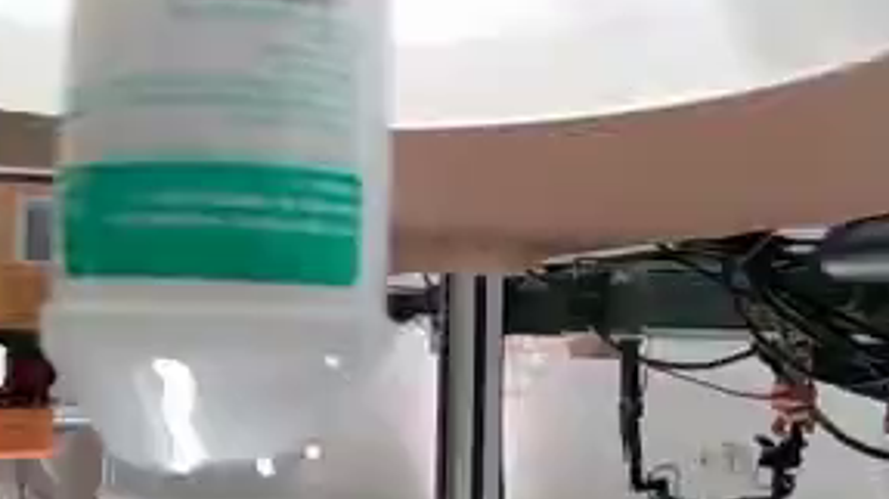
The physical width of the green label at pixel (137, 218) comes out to 1.3 cm.
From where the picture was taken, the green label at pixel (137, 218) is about 13.9 cm away.
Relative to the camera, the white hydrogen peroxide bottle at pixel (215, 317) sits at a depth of 13.9 cm.
